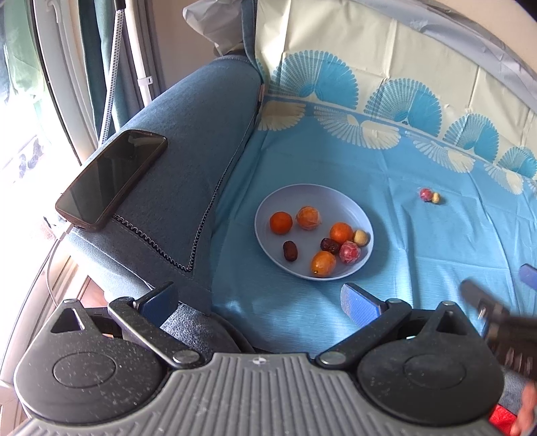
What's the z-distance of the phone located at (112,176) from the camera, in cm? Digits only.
24.7
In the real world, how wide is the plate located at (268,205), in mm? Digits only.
195
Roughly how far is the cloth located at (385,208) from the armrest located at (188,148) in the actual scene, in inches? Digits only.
15.0
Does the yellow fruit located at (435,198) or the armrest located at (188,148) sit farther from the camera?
yellow fruit
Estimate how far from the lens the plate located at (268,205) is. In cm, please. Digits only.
41.9
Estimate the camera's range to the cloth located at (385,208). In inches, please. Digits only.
17.9
